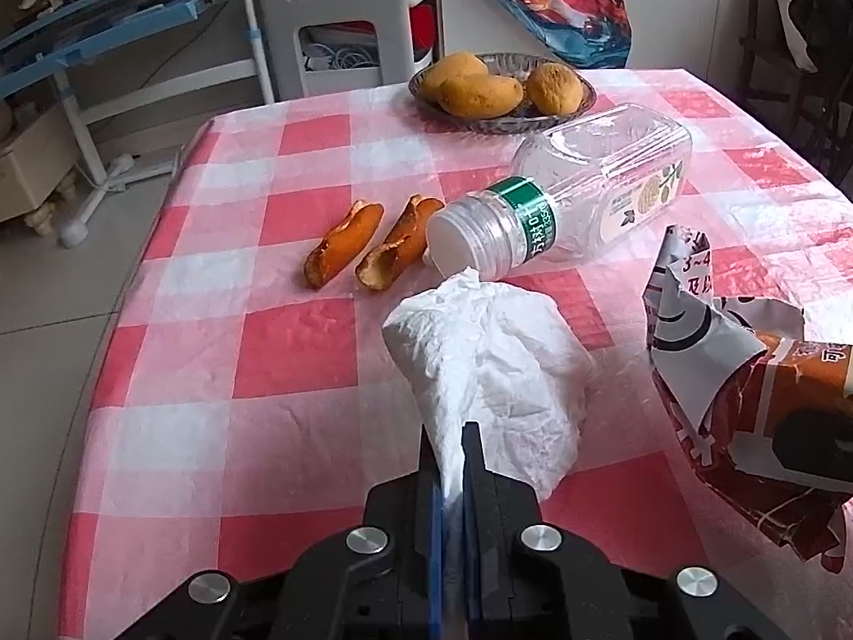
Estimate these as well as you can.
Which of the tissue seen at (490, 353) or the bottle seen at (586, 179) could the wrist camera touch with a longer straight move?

the bottle

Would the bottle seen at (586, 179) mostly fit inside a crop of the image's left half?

no

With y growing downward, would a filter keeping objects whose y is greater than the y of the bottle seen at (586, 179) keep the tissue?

yes

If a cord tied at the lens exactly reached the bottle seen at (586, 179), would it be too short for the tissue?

no

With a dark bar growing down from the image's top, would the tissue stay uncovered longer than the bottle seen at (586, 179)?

yes

